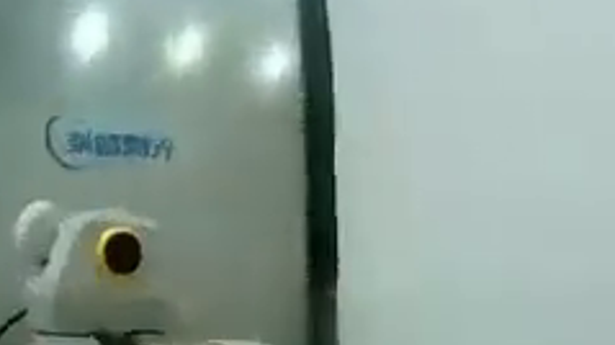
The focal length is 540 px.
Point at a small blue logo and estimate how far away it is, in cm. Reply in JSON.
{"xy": [81, 145], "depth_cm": 93.9}
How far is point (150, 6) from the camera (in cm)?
101.6
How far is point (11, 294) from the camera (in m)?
0.87
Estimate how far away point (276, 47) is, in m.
1.13
